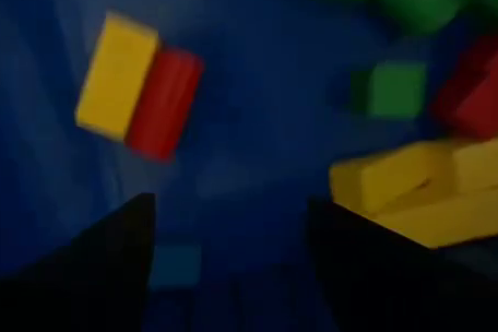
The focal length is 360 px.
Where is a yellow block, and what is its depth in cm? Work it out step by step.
Position in the image: (129, 42)
Edge pixels: (95, 131), (135, 23)
Apparent size = sqrt((135 - 95)^2 + (131 - 23)^2) = 115 px
Actual size: about 6.1 cm
Distance = focal length * actual size / apparent size = 360 * 6.1 / 115 = 19.1 cm
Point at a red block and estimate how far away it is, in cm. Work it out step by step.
Position in the image: (165, 102)
Edge pixels: (147, 155), (182, 51)
Apparent size = sqrt((182 - 147)^2 + (155 - 51)^2) = 110 px
Actual size: about 6.0 cm
Distance = focal length * actual size / apparent size = 360 * 6.0 / 110 = 19.6 cm
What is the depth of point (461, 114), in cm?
20.5
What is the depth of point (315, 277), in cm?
21.7
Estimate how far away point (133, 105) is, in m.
0.194
